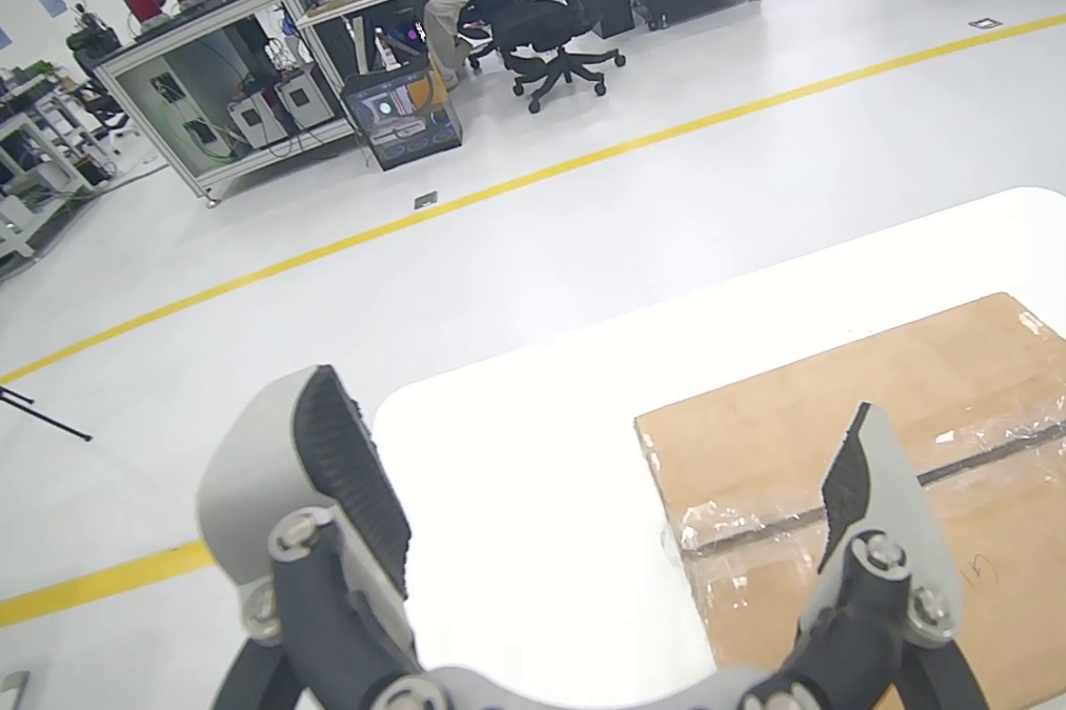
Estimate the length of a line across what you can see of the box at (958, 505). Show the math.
Actual size ≈ 24.5 cm
Edges: (897, 327), (1028, 706)
Size in the image = sqrt((1028 - 897)^2 + (706 - 327)^2) = 401 px
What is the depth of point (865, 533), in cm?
8.6
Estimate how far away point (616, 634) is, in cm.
44.4
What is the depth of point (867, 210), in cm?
168.2
